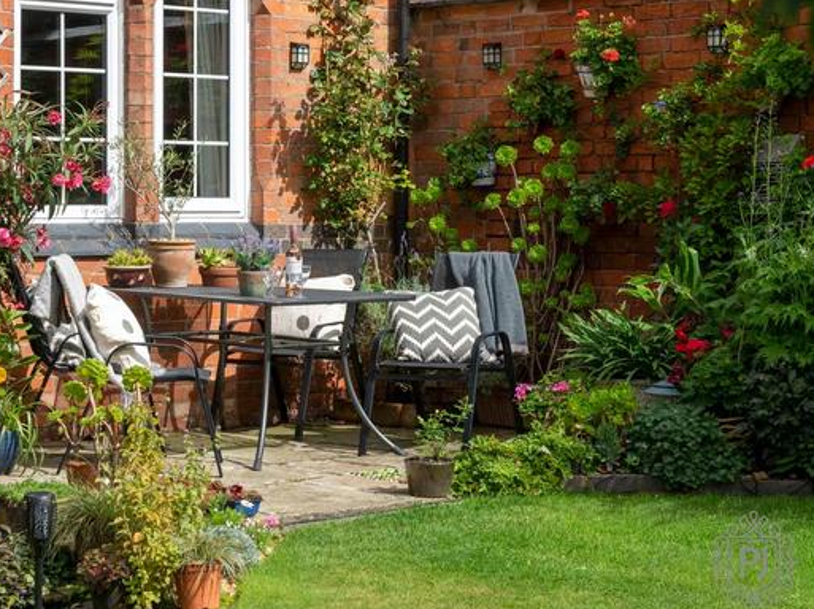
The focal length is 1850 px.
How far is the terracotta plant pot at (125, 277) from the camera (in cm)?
936.7
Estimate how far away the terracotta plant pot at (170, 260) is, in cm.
941.4
